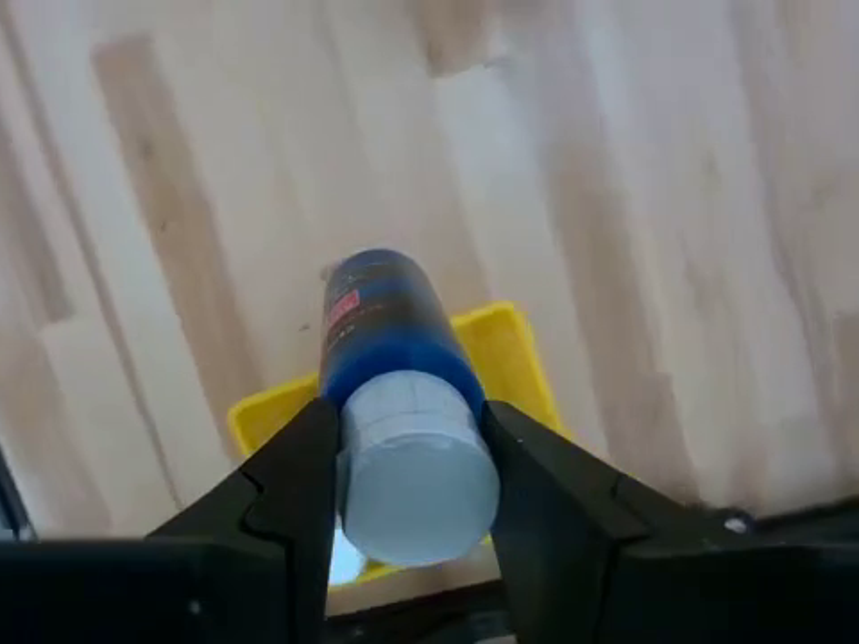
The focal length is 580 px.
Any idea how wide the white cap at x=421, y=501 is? 2 cm
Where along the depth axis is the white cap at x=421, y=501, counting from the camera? 9 cm
